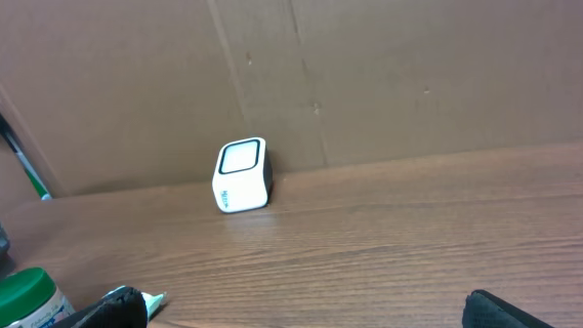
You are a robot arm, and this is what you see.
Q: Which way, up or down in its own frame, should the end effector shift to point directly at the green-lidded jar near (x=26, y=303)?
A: down
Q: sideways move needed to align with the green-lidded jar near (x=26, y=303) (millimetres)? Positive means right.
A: -282
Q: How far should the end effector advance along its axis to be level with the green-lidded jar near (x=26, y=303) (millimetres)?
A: 176
